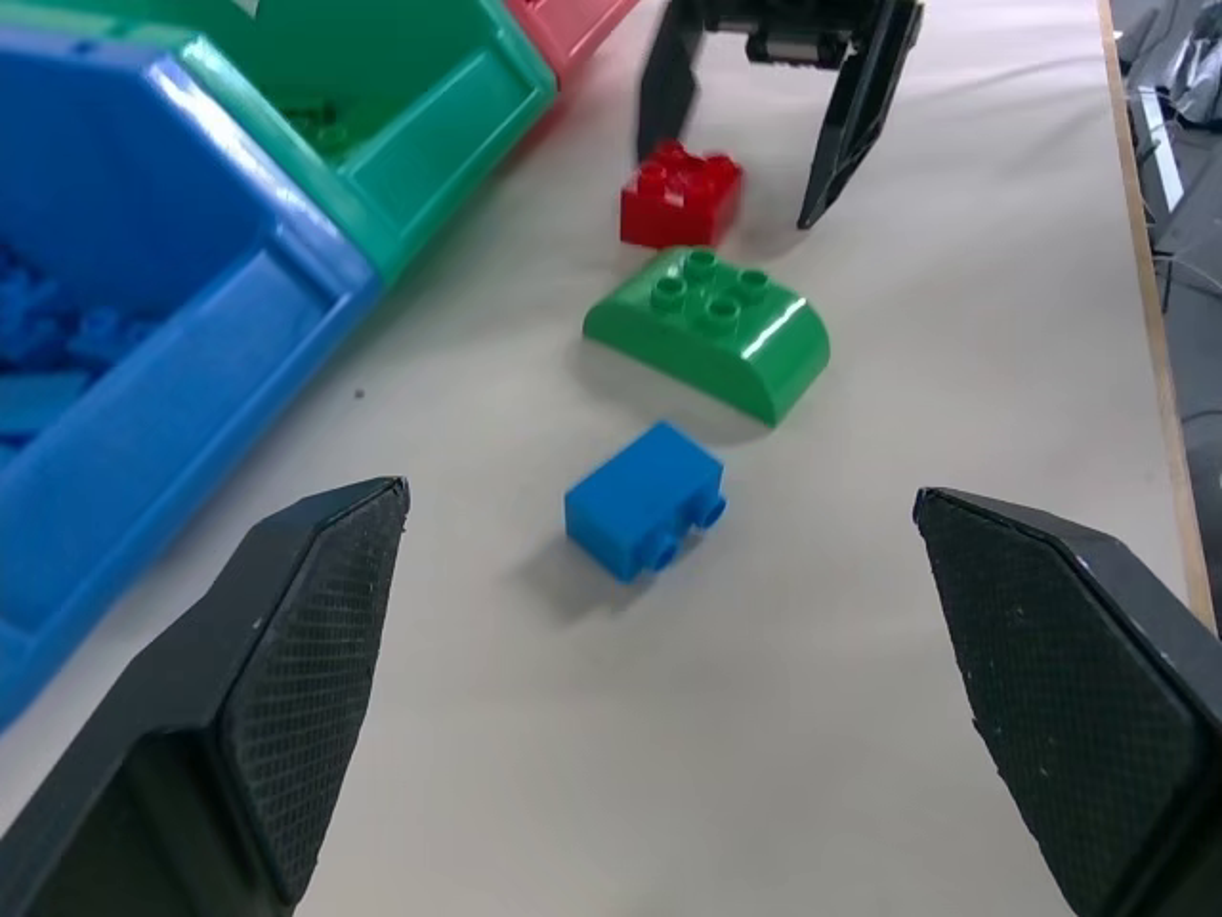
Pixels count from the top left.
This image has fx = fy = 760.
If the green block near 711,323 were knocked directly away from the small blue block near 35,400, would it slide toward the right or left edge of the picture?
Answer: right
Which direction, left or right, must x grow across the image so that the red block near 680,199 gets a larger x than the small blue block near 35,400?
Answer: right
